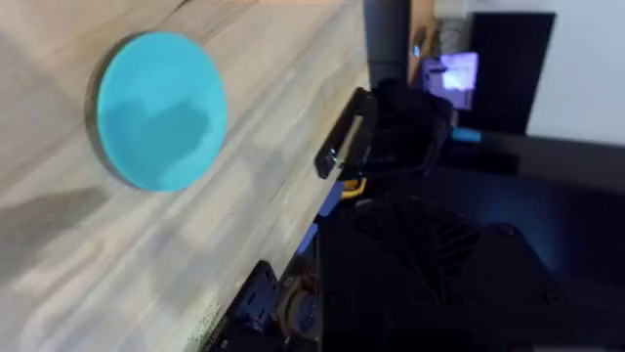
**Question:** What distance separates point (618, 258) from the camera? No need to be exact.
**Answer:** 58 in

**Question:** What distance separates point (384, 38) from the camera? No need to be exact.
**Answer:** 61 in

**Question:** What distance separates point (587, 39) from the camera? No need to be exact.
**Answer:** 68 in

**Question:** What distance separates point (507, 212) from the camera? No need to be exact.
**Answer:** 66 in

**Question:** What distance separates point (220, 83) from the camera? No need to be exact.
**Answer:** 12 in

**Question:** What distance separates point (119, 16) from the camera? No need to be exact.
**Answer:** 9 in

